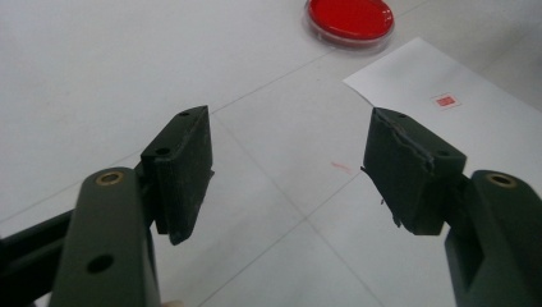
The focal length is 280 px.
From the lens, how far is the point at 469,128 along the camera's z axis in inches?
7.74

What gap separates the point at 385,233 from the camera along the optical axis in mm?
148

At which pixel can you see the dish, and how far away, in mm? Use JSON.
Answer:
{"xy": [350, 18], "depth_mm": 236}

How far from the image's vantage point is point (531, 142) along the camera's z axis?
0.194 metres

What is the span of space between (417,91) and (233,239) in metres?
0.177

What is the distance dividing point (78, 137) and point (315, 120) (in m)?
0.146

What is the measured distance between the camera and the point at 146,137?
0.167 metres

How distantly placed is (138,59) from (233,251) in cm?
15.7

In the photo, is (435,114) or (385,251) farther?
(435,114)

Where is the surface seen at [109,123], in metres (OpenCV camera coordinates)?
(-0.099, -0.018, 0.170)

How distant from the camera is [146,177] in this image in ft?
0.236

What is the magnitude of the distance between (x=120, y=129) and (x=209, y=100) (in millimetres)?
58

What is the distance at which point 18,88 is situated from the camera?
0.177m

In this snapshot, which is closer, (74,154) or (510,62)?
(74,154)

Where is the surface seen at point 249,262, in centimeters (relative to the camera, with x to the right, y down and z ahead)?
(-1.0, 5.3, 13.4)

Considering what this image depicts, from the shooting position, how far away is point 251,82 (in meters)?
0.201

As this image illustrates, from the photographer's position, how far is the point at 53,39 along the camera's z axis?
0.206m

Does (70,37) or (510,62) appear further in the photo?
(510,62)
